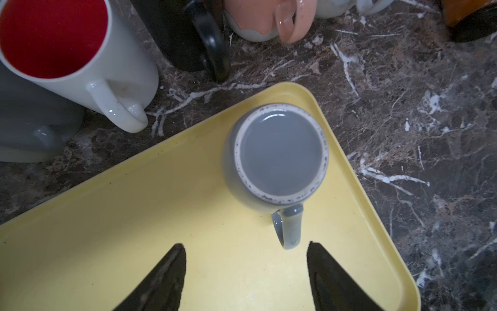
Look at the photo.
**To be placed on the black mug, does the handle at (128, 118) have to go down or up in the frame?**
up

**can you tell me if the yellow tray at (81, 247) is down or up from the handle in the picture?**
down

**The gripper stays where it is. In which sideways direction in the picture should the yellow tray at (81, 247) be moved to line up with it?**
right

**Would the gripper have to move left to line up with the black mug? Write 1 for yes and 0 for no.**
1

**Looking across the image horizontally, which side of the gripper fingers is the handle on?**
left

